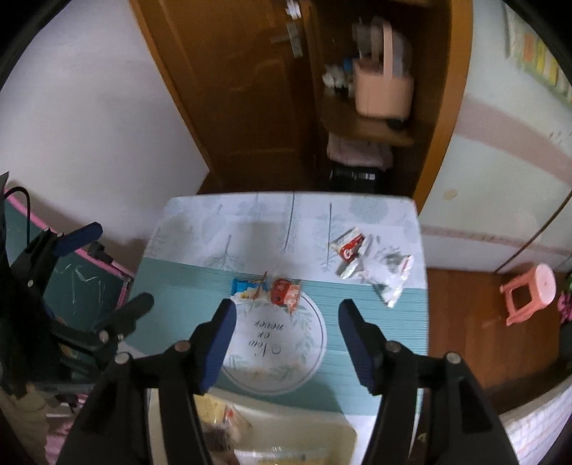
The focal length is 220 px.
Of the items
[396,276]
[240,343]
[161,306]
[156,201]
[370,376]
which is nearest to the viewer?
[370,376]

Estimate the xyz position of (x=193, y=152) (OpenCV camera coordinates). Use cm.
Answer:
(-64.8, -65.4, 132.9)

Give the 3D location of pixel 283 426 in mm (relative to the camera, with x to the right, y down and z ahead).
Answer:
(-6, 293, 267)

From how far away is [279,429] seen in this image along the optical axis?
0.27m

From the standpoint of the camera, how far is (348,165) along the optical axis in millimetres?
847

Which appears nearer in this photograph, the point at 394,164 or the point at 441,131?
the point at 441,131

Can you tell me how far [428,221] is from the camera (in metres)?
0.69

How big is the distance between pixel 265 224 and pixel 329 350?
0.936 ft

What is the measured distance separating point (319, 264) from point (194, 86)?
49.38 inches

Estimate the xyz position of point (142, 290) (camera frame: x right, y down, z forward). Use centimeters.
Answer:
(-35.3, 10.7, 44.2)

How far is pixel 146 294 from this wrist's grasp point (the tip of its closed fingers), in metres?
0.10

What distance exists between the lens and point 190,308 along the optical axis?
402 mm

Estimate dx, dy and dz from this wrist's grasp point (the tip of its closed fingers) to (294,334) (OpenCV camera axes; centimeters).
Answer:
(1.2, 11.1, 21.8)

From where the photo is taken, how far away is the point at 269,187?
1473mm

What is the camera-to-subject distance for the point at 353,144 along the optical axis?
32.83 inches

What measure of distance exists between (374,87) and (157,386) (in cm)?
70.7

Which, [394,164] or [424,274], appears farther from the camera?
[394,164]

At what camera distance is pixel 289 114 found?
3.529 ft

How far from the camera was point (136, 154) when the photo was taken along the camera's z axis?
0.87m

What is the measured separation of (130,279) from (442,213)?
1.15 meters

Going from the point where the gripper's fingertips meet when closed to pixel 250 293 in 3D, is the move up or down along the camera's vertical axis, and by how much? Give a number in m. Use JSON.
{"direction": "down", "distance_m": 0.047}

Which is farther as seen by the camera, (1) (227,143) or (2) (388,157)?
(1) (227,143)

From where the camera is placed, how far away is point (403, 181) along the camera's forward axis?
0.67 m

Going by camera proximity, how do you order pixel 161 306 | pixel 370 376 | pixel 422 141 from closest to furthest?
pixel 370 376 < pixel 161 306 < pixel 422 141

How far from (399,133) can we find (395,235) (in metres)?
0.34

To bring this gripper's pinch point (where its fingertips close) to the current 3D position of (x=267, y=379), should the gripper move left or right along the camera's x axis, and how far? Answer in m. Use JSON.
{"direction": "left", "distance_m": 0.033}

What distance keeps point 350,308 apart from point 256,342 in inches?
11.56
